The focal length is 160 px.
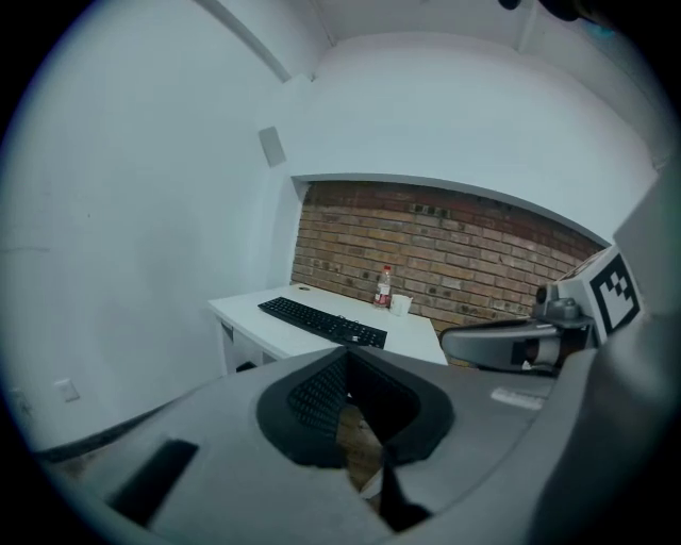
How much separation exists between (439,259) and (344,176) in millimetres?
668

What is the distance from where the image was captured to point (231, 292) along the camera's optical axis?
79.7cm

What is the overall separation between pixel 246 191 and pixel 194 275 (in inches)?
20.26

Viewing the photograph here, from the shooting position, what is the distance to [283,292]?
794 millimetres

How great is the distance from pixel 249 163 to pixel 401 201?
0.868 m

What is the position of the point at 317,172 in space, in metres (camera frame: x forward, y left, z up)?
(0.811, 0.148, 0.547)

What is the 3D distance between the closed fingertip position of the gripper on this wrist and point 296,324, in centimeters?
41.5

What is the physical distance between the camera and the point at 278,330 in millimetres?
436

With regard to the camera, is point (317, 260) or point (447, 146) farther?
point (317, 260)

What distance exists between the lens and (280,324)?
47.4 centimetres

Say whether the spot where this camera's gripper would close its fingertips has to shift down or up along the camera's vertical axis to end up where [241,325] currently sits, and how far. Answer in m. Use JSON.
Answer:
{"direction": "down", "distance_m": 0.106}

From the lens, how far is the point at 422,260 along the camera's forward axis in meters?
0.781

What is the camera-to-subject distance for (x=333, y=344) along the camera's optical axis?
0.425 metres

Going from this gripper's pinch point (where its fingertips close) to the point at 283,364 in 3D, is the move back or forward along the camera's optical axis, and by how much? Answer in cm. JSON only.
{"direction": "back", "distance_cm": 2.9}

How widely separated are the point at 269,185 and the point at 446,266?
1100 mm

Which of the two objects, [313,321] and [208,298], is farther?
[208,298]

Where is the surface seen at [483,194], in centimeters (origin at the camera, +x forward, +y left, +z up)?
(58.9, -67.3, 37.1)

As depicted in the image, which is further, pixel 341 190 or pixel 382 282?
pixel 341 190

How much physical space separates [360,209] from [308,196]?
1.258 feet

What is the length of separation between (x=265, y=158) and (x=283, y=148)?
0.136 m

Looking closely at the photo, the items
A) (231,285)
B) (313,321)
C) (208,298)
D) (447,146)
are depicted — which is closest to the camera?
(313,321)

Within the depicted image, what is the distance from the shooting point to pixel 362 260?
2.934 ft

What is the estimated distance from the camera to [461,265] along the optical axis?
2.339 feet

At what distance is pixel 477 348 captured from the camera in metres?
0.095

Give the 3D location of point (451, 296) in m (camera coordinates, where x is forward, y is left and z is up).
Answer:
(0.732, -0.552, -0.132)

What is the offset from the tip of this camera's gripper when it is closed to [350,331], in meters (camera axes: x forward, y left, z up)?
(0.358, -0.012, -0.131)

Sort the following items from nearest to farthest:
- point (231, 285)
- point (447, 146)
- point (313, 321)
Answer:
point (313, 321)
point (447, 146)
point (231, 285)
